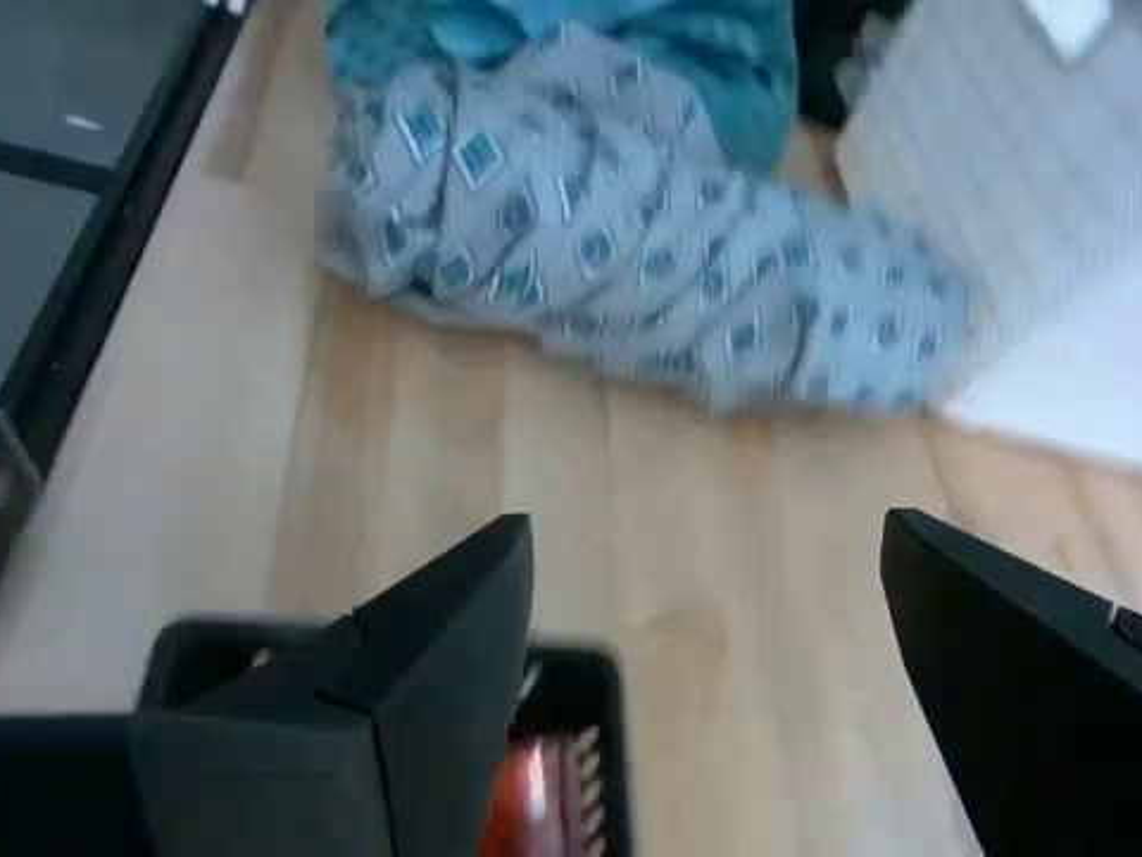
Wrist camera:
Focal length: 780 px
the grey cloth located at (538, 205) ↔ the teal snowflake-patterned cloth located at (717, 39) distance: 20.5 centimetres.
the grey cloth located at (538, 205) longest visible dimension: 28.7 centimetres.
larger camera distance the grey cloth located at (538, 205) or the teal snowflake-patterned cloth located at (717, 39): The teal snowflake-patterned cloth.
